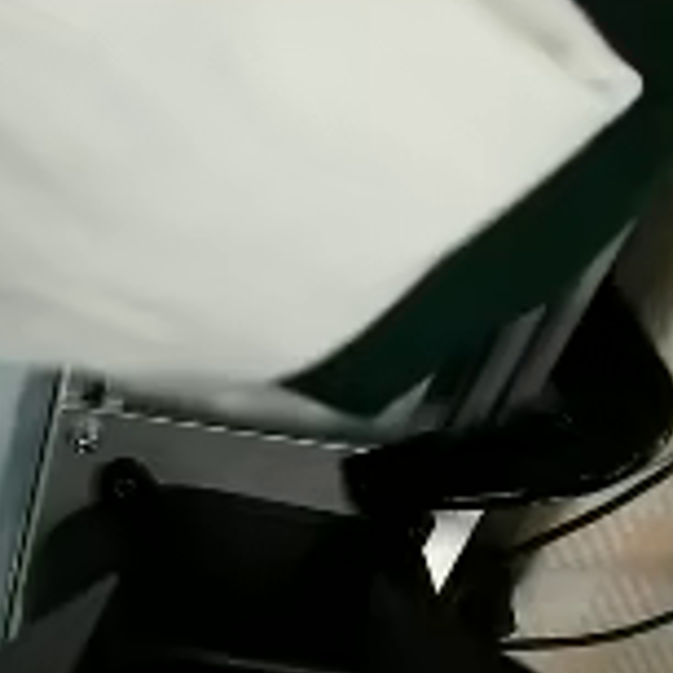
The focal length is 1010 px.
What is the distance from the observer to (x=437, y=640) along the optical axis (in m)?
0.161

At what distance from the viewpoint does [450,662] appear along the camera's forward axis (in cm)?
15.2

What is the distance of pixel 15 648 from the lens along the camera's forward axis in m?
0.150

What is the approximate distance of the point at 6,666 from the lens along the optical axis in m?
0.142
